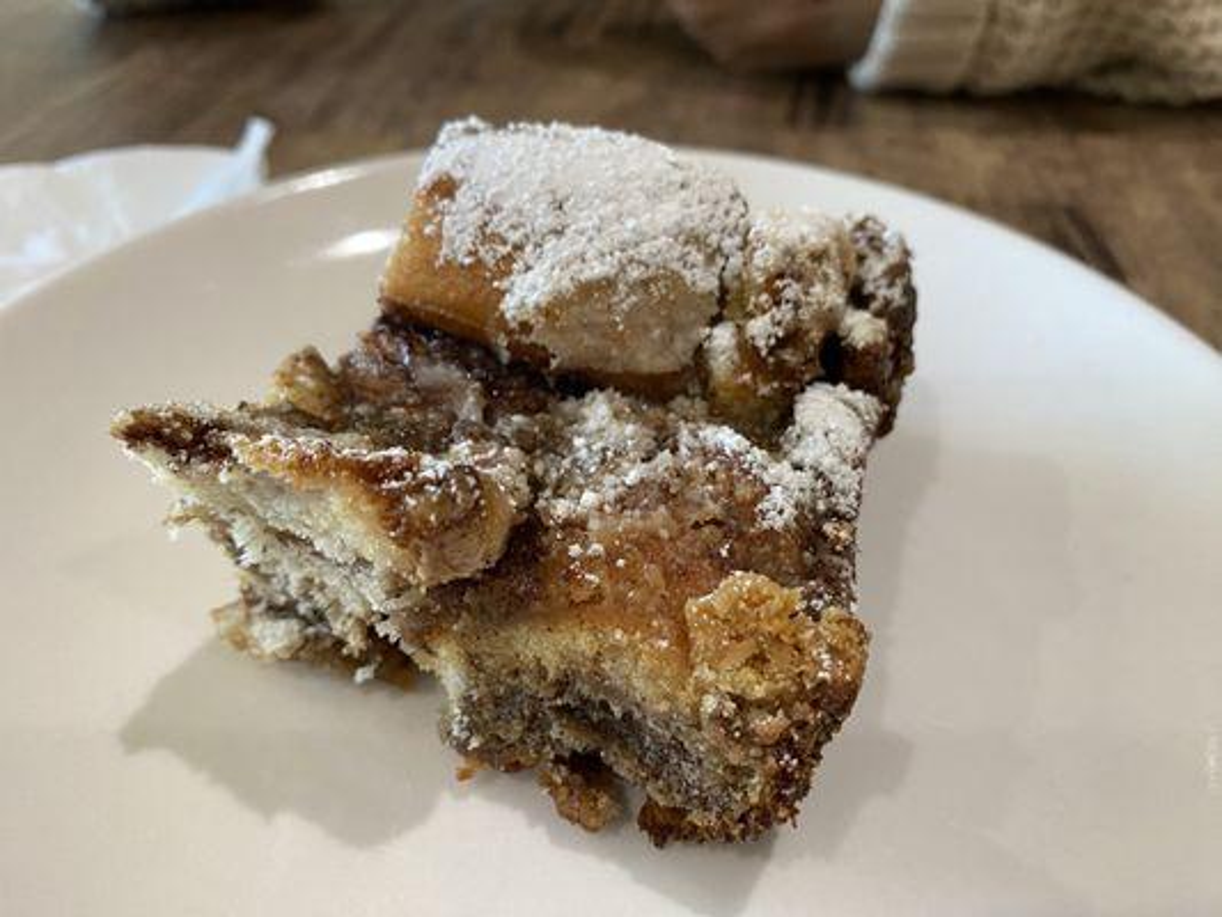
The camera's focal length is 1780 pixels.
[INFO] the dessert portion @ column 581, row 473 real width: 95 mm
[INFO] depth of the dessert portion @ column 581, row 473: 226 mm
